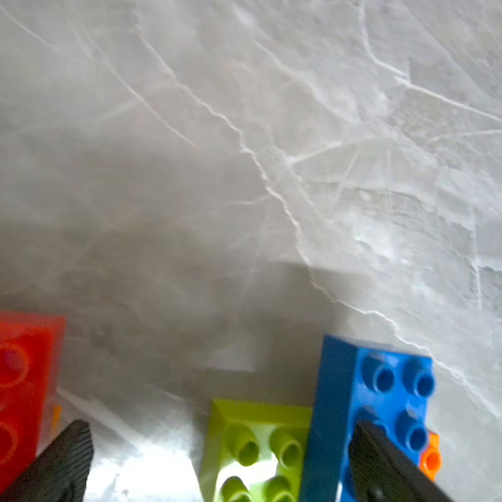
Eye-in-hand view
Operator: gripper has to go left to reach the lime square brick near x=256, y=436?
Robot: Nope.
Operator: gripper has to go left to reach the blue brick near x=375, y=384?
Robot: Nope.
Operator: What forward distance along the approach axis separates the fingertips from the blue brick near x=375, y=384? Give it in metres. Reply in plain English.
Robot: 0.011 meters from the fingertips.
Operator: Teleop check: in the wrist view, should I jog up or down to line up with the blue brick near x=375, y=384, and how far? Give it in metres. Reply in plain English.
Robot: The blue brick near x=375, y=384 is 0.009 meters up.
